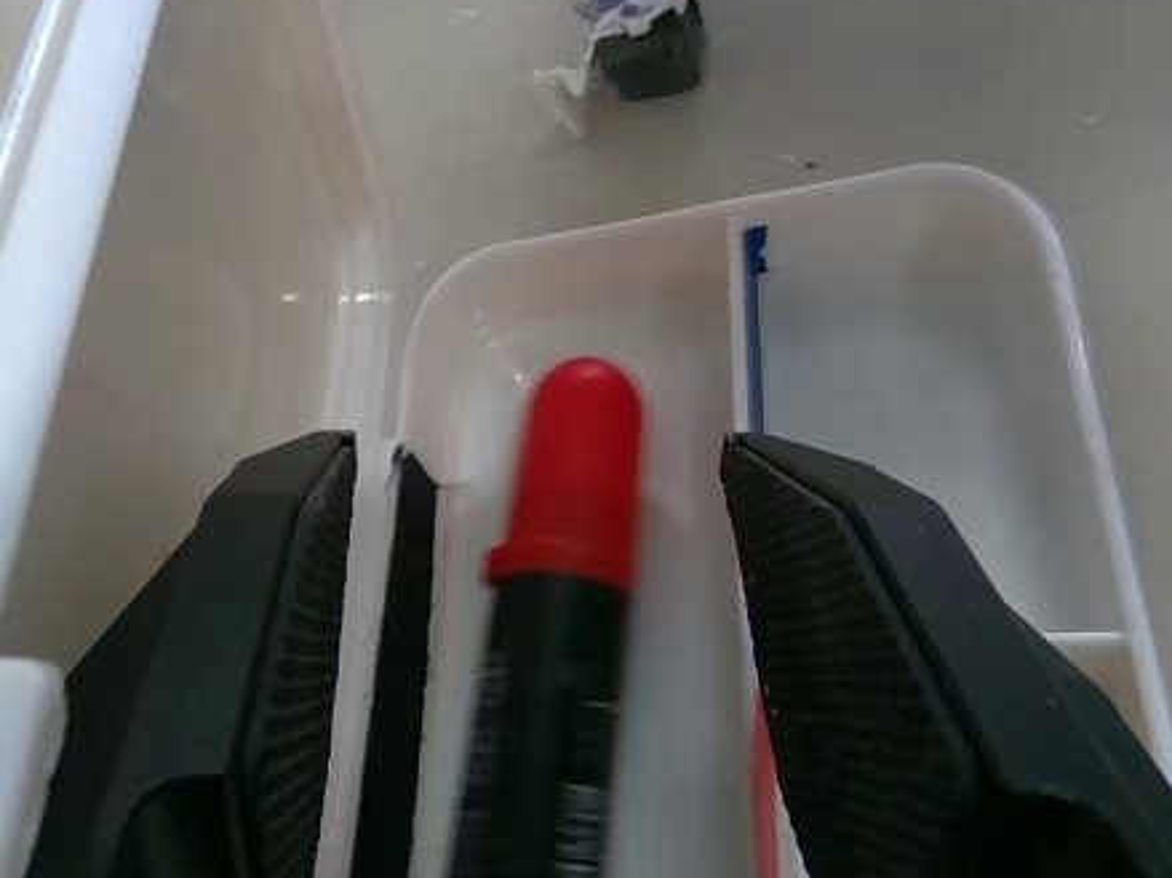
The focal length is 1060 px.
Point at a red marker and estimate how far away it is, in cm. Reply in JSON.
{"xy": [537, 660], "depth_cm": 14.3}
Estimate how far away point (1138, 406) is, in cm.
13.3
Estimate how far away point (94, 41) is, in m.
0.081
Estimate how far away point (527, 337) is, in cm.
18.3
